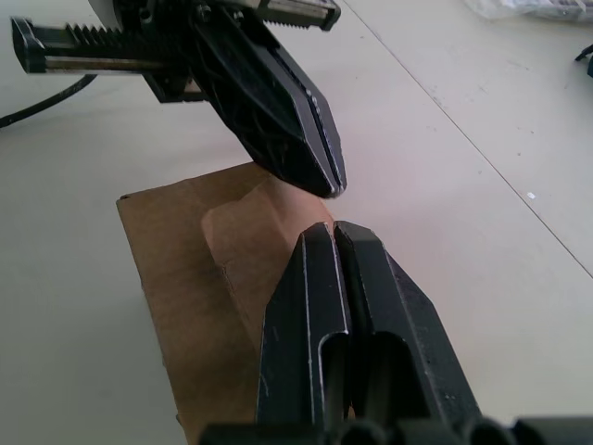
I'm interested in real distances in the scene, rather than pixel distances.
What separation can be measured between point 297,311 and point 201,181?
80mm

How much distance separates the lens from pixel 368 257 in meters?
0.076

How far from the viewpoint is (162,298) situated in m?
0.106

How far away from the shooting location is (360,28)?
0.350 meters

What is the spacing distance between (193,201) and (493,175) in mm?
219

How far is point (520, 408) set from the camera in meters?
0.161

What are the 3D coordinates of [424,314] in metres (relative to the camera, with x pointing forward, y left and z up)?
(0.065, -0.023, -0.017)

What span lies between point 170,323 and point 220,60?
81mm

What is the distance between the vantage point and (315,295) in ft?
0.217

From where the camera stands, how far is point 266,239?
0.361ft

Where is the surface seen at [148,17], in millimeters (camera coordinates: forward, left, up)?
(126, 51, 71)

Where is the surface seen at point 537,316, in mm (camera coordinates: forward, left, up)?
(192, -130, -52)

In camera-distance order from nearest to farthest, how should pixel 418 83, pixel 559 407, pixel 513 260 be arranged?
pixel 559 407, pixel 513 260, pixel 418 83

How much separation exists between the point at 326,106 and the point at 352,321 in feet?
0.261

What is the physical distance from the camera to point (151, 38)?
5.06 inches

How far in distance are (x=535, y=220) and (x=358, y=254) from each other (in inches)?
8.43

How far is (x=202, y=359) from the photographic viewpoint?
0.095 m

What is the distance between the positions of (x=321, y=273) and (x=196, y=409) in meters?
0.050

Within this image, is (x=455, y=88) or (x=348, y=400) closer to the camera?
(x=348, y=400)

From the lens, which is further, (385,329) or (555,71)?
(555,71)

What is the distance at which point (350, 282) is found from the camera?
72mm

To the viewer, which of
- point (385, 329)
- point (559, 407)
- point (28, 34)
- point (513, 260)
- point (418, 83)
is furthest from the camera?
point (418, 83)

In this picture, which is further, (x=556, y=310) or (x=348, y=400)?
(x=556, y=310)
